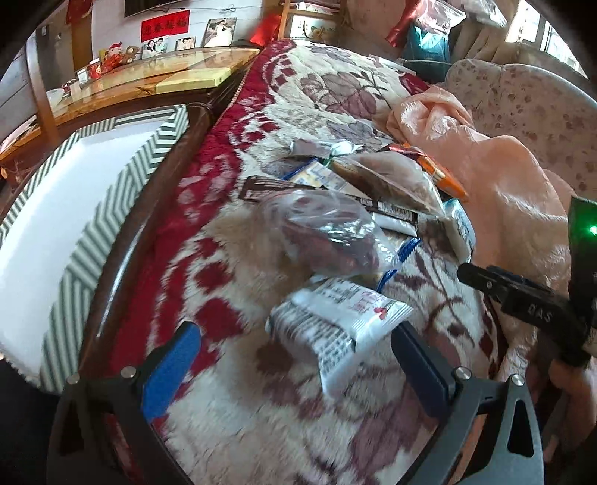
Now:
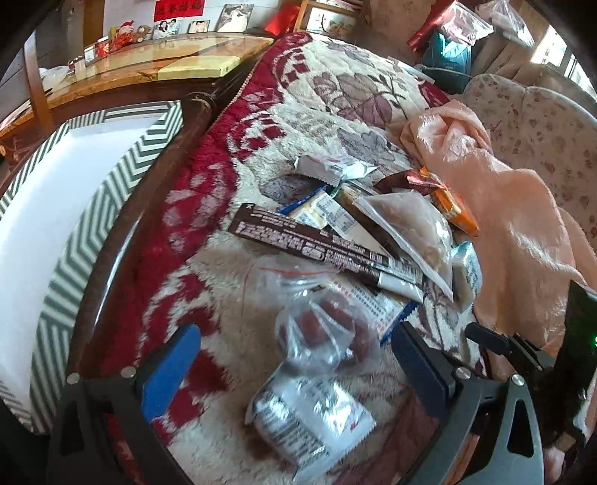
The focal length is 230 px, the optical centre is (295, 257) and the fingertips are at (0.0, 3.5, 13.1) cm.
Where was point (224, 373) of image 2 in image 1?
[239, 316]
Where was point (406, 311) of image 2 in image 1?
[404, 249]
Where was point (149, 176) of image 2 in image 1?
[163, 166]
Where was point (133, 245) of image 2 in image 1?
[152, 221]
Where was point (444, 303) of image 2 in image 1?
[441, 257]
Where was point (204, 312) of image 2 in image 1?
[219, 266]
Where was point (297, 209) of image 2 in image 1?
[295, 175]
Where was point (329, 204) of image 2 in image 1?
[322, 170]
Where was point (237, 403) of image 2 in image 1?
[251, 344]
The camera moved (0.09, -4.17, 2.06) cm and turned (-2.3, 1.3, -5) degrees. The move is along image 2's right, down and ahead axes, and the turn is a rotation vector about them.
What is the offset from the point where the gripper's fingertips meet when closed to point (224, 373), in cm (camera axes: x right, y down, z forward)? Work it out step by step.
In image 1: (239, 316)
Lens distortion: too large to triangulate
Depth ≈ 12.4 cm
Right of the camera ≈ -4.4 cm
Down from the camera ≈ 7.1 cm
Offset = (right, down, depth) − fingertips = (-4.4, 7.1, 12.4) − (0.0, 3.5, 13.1) = (-4.4, 3.6, -0.7) cm
Would closing now pinch that exact spot? no
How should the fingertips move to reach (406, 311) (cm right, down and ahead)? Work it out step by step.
In image 1: (404, 249)
Lens distortion: too large to triangulate
Depth ≈ 15.1 cm
Right of the camera ≈ 8.2 cm
Down from the camera ≈ 4.0 cm
Offset = (right, down, depth) − fingertips = (8.2, 4.0, 15.1) − (0.0, 3.5, 13.1) = (8.2, 0.5, 2.0) cm
Would closing now pinch that exact spot? no
